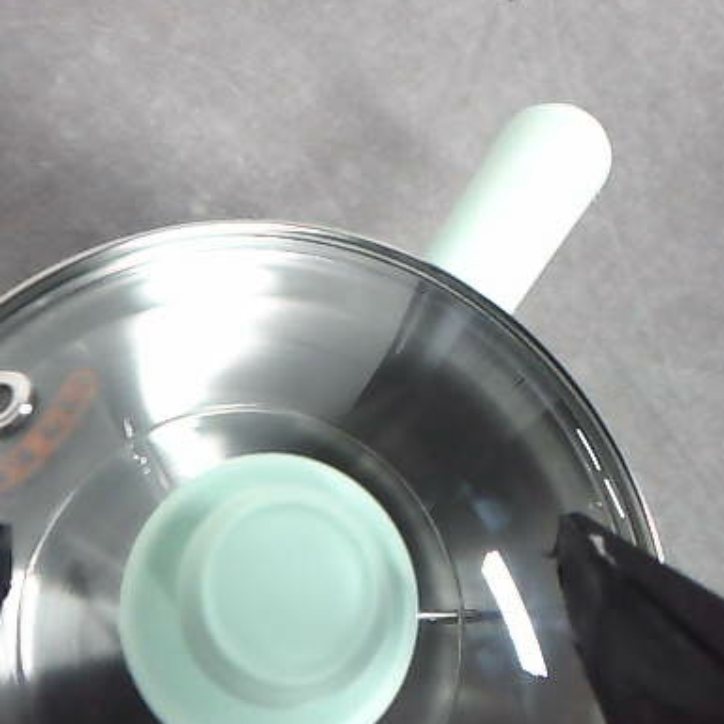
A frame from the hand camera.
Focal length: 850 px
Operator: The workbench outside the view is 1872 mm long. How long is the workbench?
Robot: The workbench is 1872 mm long.
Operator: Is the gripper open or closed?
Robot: The gripper is open.
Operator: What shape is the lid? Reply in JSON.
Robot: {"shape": "round"}
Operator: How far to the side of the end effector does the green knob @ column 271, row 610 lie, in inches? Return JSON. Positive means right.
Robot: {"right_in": -0.1}
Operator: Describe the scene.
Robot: A pan or pot with a clear, metal-rimmed lid sits on a mottled grey surface. The lid has a mint-green knob, and a pale green handle sticks out toward the upper right. Dark gripper fingers show at the left and right edges, and bright reflections shine on the lid.
